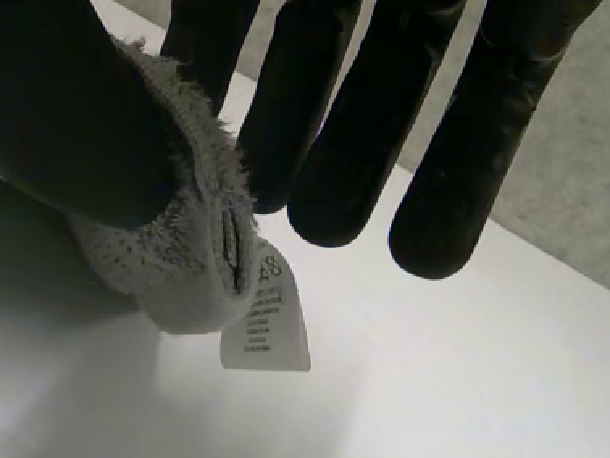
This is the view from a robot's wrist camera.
Camera-to-spot at 581,329 range? -> approx. 0.51 m
Report the depth value at the spot at 568,273. -> approx. 0.64 m
Checking: how far is the spot at 297,431 from my camera right now? -> approx. 0.24 m
Estimate depth: the spot at 404,326. -> approx. 0.36 m
Who's closer to the camera, the spot at 150,453 or the spot at 421,342? -> the spot at 150,453
Let me know the depth of the spot at 120,305. -> approx. 0.25 m
